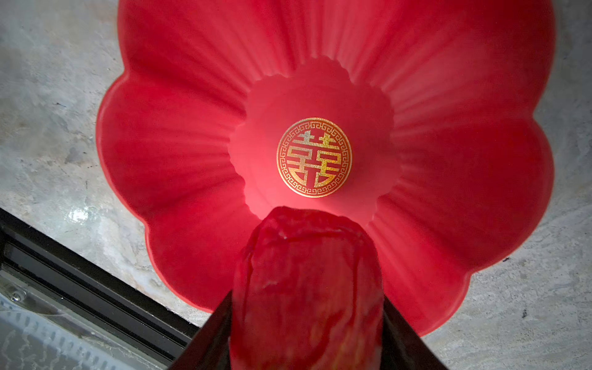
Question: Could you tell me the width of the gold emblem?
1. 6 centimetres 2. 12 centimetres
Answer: 1

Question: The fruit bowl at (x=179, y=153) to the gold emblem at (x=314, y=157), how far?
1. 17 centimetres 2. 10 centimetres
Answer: 2

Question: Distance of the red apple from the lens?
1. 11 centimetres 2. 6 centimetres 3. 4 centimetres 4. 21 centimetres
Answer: 2

